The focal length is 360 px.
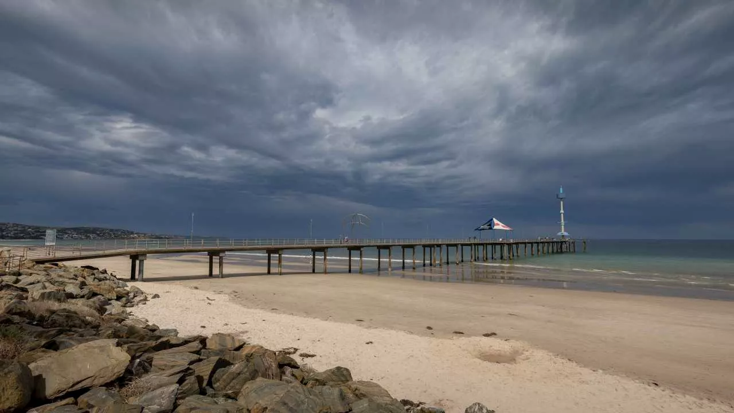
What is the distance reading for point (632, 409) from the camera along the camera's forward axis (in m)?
8.53

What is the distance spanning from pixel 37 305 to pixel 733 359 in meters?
23.9

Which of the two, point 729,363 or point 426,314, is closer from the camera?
point 729,363

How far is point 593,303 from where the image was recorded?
23312 mm

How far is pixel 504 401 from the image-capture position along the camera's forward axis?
342 inches

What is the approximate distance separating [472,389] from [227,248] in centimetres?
2784

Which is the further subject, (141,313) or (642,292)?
(642,292)

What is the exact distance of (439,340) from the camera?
535 inches

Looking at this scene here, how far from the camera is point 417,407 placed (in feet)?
26.7

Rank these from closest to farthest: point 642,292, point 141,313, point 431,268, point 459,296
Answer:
point 141,313, point 459,296, point 642,292, point 431,268

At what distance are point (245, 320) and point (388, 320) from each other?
649 cm

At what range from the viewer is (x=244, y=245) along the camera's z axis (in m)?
37.8

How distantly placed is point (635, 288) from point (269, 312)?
32.4 metres

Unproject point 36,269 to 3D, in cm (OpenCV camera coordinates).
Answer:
(-1915, 364, 2081)

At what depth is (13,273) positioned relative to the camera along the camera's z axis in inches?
699

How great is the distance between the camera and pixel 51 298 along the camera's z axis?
543 inches

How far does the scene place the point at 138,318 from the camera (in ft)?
45.5

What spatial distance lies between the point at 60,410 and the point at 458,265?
2175 inches

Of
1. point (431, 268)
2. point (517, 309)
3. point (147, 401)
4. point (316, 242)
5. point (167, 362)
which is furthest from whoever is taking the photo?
point (431, 268)

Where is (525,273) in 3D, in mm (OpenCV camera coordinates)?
(20031, 8440, 45312)

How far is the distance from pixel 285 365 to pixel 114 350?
364 centimetres

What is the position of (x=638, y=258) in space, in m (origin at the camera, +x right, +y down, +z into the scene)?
(59.52, 11.38, 78.62)

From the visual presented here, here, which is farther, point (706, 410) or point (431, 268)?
point (431, 268)
